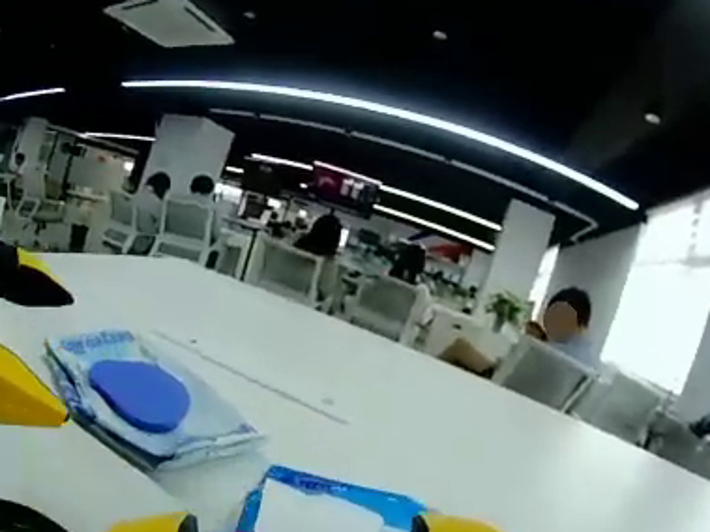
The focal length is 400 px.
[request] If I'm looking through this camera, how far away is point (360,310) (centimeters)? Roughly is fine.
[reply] 330 cm
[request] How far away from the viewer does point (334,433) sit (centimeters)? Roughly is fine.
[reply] 39 cm
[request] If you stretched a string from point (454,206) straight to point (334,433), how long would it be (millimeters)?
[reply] 5698 mm
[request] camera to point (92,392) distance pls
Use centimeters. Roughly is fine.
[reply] 25 cm
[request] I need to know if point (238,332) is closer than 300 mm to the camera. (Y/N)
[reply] N
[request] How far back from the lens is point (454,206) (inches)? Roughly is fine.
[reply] 227 in
